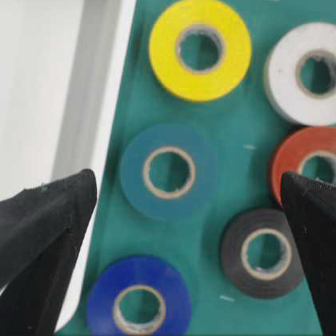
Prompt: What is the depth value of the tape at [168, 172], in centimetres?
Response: 39.2

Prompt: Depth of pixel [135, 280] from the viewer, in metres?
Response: 0.372

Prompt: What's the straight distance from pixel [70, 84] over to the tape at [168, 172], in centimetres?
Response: 10.1

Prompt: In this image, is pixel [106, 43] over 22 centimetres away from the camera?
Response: yes

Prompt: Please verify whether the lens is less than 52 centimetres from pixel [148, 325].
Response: yes

